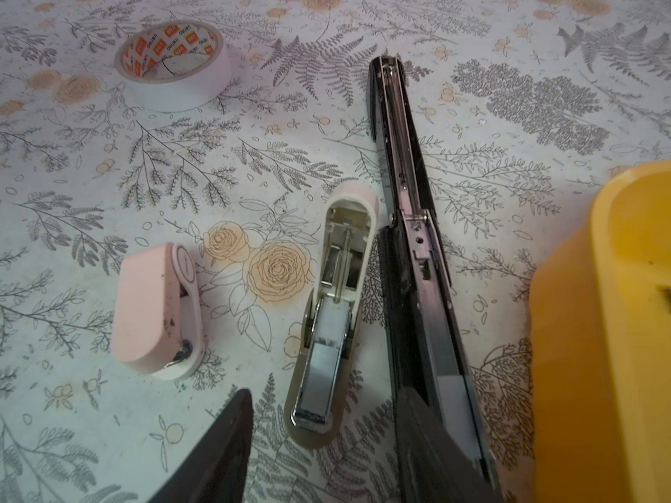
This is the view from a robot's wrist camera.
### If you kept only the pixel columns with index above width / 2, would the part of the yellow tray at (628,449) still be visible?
Yes

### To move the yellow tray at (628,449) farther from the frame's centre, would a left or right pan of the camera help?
Left

